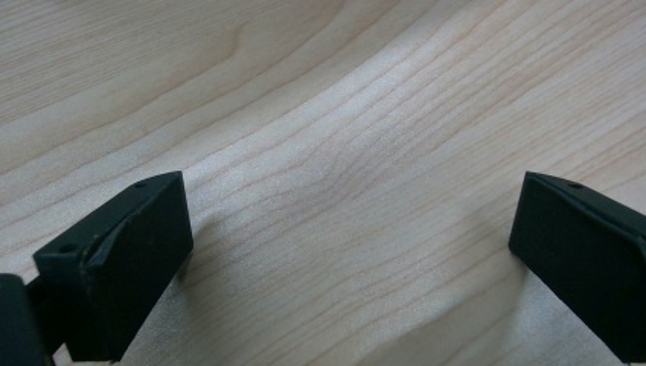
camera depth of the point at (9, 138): 5.9 in
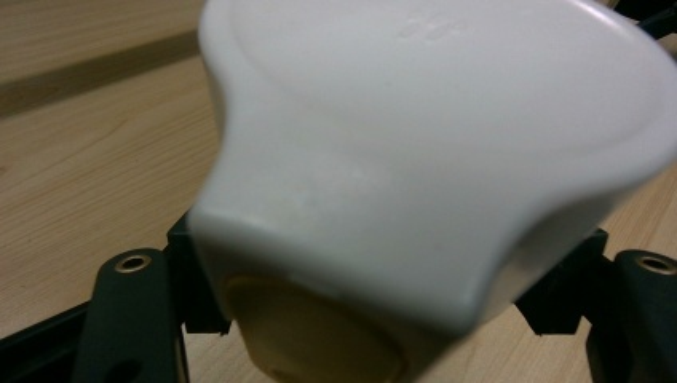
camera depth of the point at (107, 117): 8.6 in
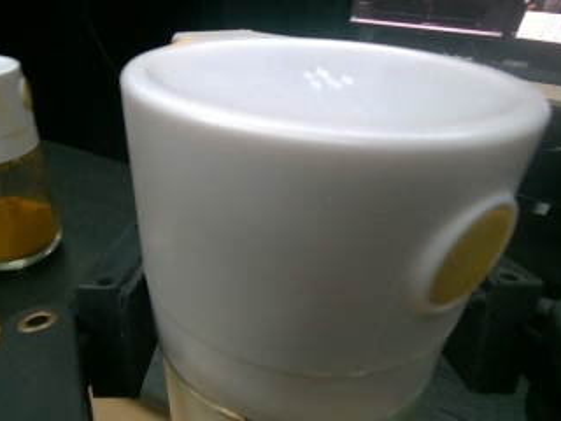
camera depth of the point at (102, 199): 13.1 in
